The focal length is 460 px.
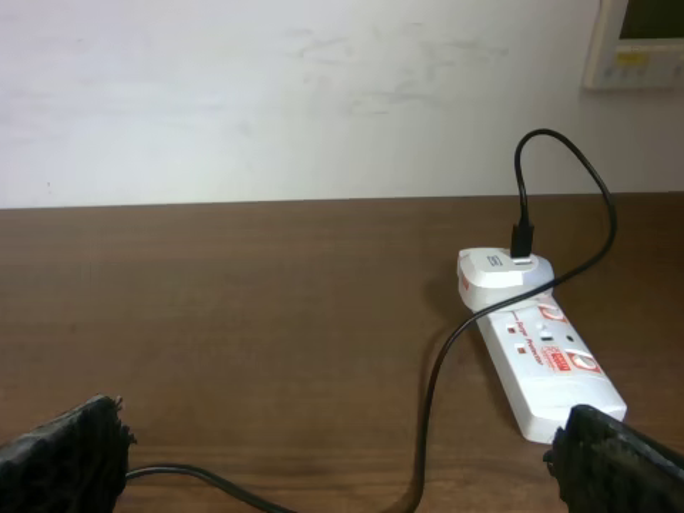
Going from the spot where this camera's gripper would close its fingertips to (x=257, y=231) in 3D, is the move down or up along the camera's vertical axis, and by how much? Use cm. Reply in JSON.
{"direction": "up", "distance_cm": 6.4}

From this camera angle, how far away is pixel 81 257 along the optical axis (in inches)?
19.66

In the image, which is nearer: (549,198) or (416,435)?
(416,435)

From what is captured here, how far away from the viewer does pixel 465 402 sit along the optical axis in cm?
31.5

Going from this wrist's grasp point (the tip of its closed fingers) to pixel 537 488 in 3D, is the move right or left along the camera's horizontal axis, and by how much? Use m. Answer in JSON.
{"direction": "right", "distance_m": 0.111}

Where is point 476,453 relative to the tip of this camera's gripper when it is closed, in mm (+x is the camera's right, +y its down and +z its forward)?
(82, 86, 185)

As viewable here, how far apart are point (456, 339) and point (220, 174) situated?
15.05 inches

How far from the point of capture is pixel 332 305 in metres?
0.415

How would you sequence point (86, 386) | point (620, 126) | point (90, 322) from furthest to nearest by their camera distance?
point (620, 126) → point (90, 322) → point (86, 386)

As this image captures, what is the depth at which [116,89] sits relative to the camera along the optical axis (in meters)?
0.545

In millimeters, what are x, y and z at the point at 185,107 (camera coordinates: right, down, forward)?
(-188, -180, 558)

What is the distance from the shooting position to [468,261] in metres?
0.369

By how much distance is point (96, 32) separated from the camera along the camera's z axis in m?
0.514

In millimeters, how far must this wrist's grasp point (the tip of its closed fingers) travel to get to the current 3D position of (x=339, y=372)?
253

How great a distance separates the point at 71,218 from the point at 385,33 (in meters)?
0.449

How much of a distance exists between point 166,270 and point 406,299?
0.810ft

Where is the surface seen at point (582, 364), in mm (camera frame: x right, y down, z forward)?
(162, 73, 309)

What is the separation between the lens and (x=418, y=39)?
0.528m

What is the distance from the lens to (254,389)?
329 millimetres

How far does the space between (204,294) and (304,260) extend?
10.8cm

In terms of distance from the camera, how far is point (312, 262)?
0.481 m

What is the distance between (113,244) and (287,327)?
263mm

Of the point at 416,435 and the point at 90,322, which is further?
the point at 90,322

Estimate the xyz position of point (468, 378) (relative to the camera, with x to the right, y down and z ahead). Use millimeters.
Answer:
(92, 88, 335)

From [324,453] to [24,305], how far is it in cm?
32.4

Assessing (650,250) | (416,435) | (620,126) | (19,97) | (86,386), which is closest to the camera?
(416,435)

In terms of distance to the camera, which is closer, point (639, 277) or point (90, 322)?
point (90, 322)
